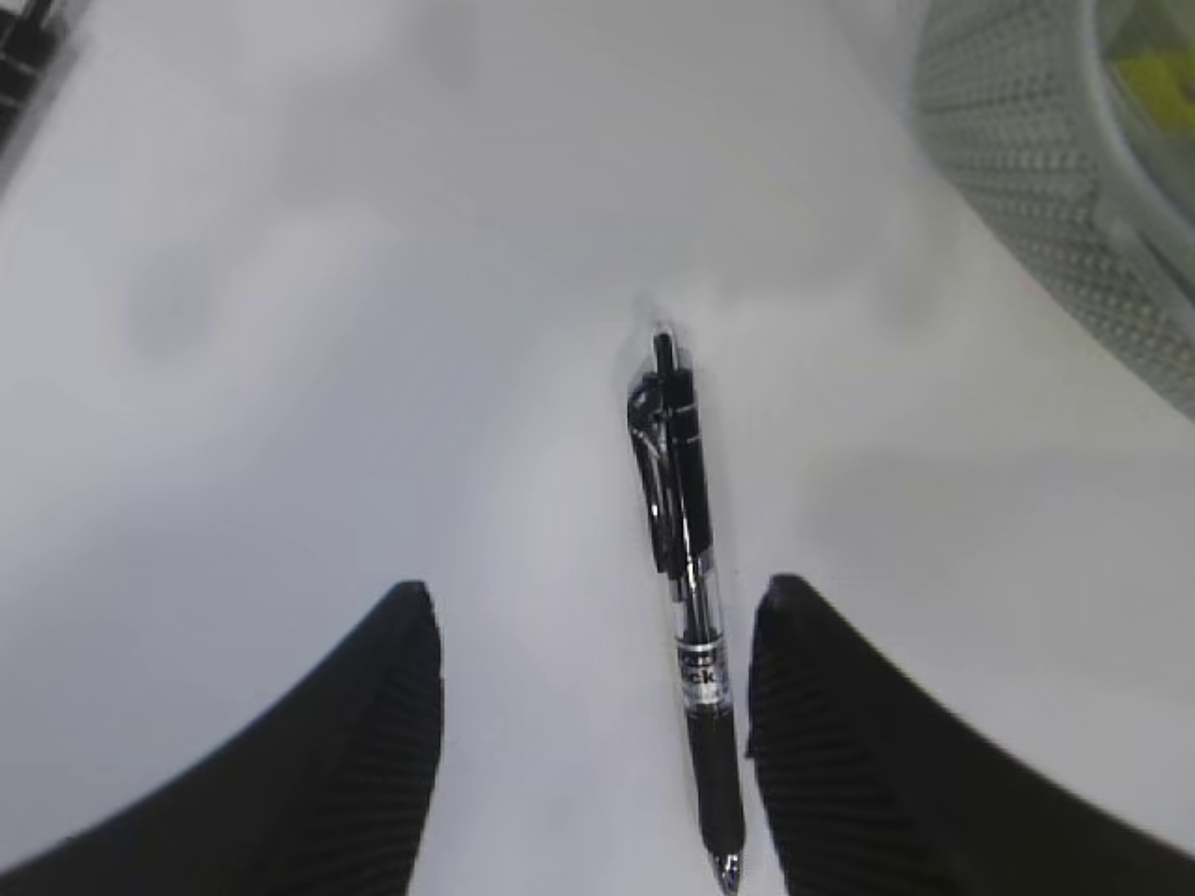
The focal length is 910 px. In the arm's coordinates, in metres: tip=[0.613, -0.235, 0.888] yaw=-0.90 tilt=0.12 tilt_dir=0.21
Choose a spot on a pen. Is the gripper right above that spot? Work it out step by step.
Pen: pixel (661, 406)
Going straight down, the gripper lands at: (562, 395)
Error right in the image ≈ 0.021 m
Error up in the image ≈ 0.000 m
Image right, in the arm's axes = (cos(yaw), sin(yaw)) = (cos(-0.90), sin(-0.90)) = (0.622, -0.783)
Image up, in the arm's axes = (-sin(yaw), cos(yaw)) = (0.783, 0.622)
Move = error right × image right + error up × image up = 0.021 × (0.622, -0.783) + 0.000 × (0.783, 0.622) = (0.013, -0.016) m
Goal = tip + move = (0.613, -0.235) + (0.013, -0.016) = (0.626, -0.251) m
Distance to move = √(0.013² + (-0.016)²) = 0.021 m
Lined up (within 0.02 m)? 0.021 ≥ 0.02, so no
